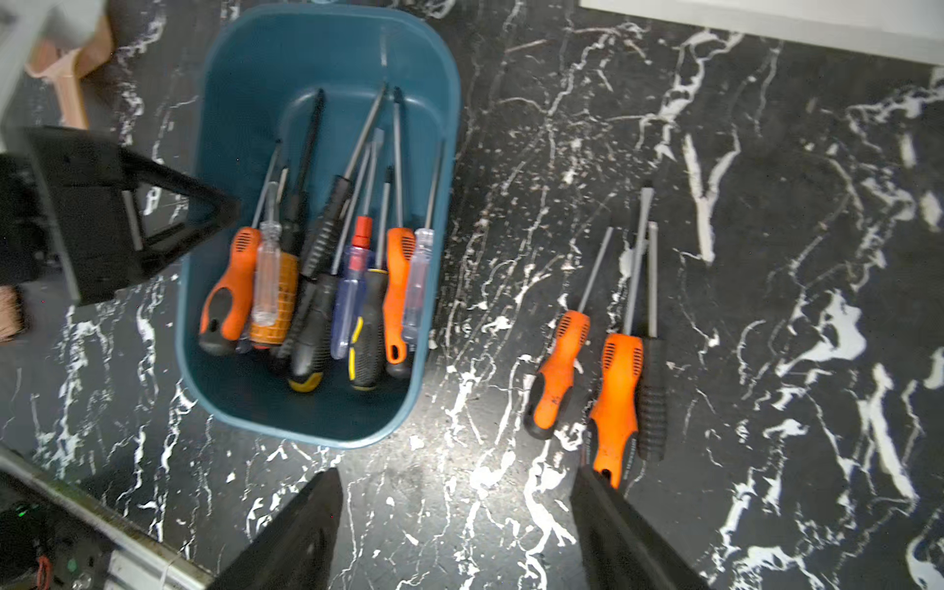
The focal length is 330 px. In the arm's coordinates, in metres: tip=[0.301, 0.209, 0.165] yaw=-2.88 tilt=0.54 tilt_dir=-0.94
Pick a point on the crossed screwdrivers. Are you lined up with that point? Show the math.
Crossed screwdrivers: at (395, 286)
Spot straight below the gripper: (505, 380)
Error right in the picture ≈ -0.074 m
Error up in the picture ≈ 0.063 m
Picture right, in the arm's axes = (cos(yaw), sin(yaw)) = (cos(-2.88), sin(-2.88)) = (-0.966, -0.259)
Picture up, in the arm's axes = (-sin(yaw), cos(yaw)) = (0.259, -0.966)
Move = error right × picture right + error up × picture up = -0.074 × (-0.966, -0.259) + 0.063 × (0.259, -0.966) = (0.088, -0.042) m
Target = tip + move = (0.301, 0.209) + (0.088, -0.042) = (0.389, 0.167) m
Distance to move = √(0.088² + (-0.042)²) = 0.098 m
Lined up (within 0.02 m)? 0.098 ≥ 0.02, so no
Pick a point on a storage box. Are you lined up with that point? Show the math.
Storage box: at (326, 56)
Spot straight below the gripper: (505, 380)
Error right in the picture ≈ -0.125 m
Error up in the picture ≈ 0.218 m
Picture right, in the arm's axes = (cos(yaw), sin(yaw)) = (cos(-2.88), sin(-2.88)) = (-0.966, -0.259)
Picture up, in the arm's axes = (-sin(yaw), cos(yaw)) = (0.259, -0.966)
Move = error right × picture right + error up × picture up = -0.125 × (-0.966, -0.259) + 0.218 × (0.259, -0.966) = (0.177, -0.178) m
Target = tip + move = (0.301, 0.209) + (0.177, -0.178) = (0.478, 0.031) m
Distance to move = √(0.177² + (-0.178)²) = 0.251 m
Lined up (within 0.02 m)? 0.251 ≥ 0.02, so no
